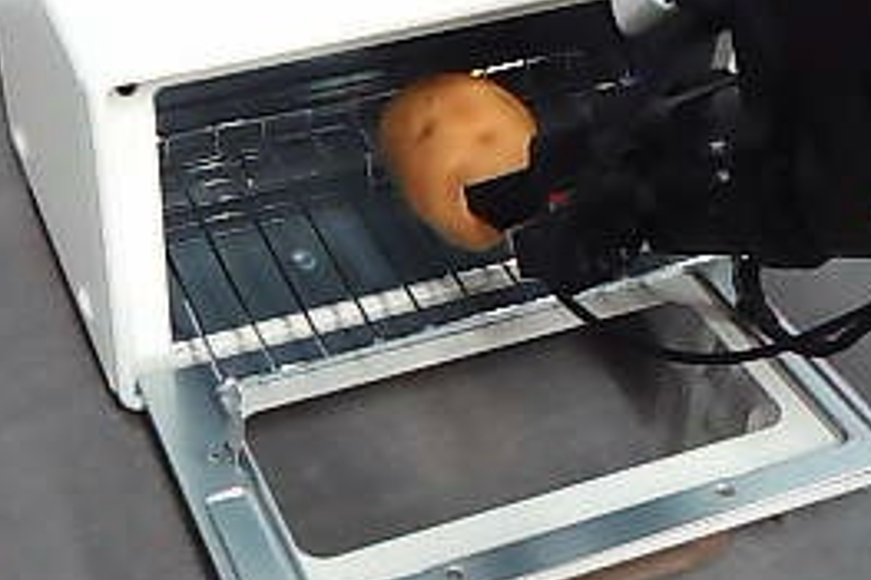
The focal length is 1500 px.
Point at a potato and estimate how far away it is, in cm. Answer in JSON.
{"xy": [448, 147], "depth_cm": 63.3}
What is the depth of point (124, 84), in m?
0.530
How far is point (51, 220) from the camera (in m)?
0.719
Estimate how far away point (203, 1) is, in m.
0.555
